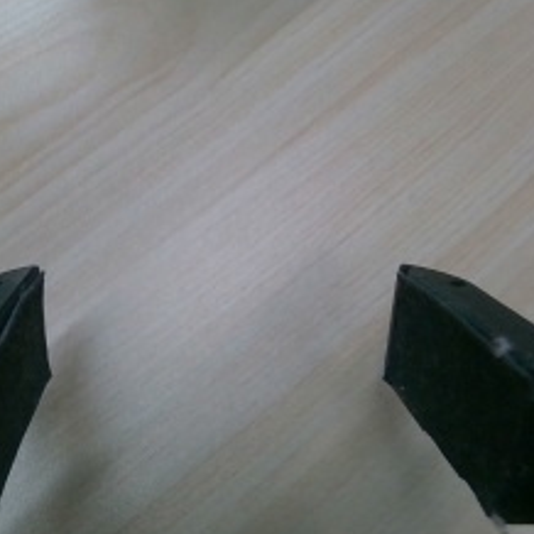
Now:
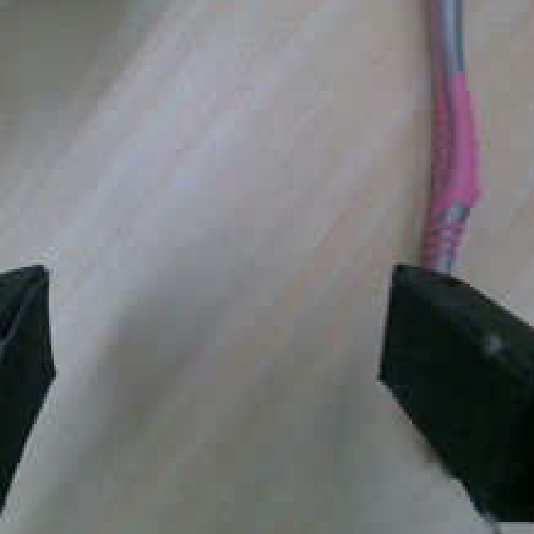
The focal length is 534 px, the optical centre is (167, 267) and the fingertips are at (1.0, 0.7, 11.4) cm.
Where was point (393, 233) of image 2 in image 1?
out of view
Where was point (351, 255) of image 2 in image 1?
out of view
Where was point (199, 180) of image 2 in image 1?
[383, 109]
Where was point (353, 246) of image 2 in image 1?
out of view
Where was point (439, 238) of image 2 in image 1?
out of view
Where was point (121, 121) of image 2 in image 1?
[304, 45]
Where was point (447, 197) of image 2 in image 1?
out of view
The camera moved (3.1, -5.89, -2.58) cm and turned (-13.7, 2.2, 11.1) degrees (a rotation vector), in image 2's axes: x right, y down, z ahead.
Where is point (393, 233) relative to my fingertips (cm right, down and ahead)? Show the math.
Same point in image 1: out of view, so can't triangulate
Depth ≈ 15.0 cm
Right of the camera = (x - centre x) × depth / focal length = (393 - 167) × 15.0 / 534 = 6.3 cm
Down from the camera = (y - centre y) × depth / focal length = (233 - 267) × 15.0 / 534 = -1.0 cm
Offset = (right, down, depth) - fingertips = (6.3, -1.0, 15.0) - (1.0, 0.7, 11.4) = (5.3, -1.7, 3.6) cm
Would the fingertips close on that exact spot? no
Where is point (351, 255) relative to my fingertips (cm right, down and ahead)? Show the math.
Same point in image 1: out of view, so can't triangulate
Depth ≈ 14.9 cm
Right of the camera = (x - centre x) × depth / focal length = (351 - 167) × 14.9 / 534 = 5.1 cm
Down from the camera = (y - centre y) × depth / focal length = (255 - 267) × 14.9 / 534 = -0.3 cm
Offset = (right, down, depth) - fingertips = (5.1, -0.3, 14.9) - (1.0, 0.7, 11.4) = (4.1, -1.0, 3.5) cm
Would the fingertips close on that exact spot? no
